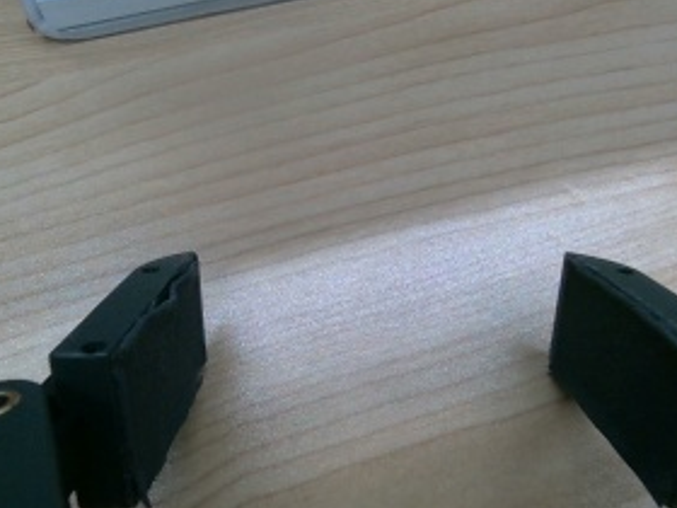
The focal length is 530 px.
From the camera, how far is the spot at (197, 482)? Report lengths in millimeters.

93 millimeters

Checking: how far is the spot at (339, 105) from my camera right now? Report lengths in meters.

0.140 meters

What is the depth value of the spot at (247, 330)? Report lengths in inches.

4.3 inches

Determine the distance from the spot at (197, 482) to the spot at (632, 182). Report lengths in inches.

4.7 inches

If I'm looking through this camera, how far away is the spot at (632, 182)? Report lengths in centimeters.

12.8 centimeters

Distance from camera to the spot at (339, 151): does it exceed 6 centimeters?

Yep

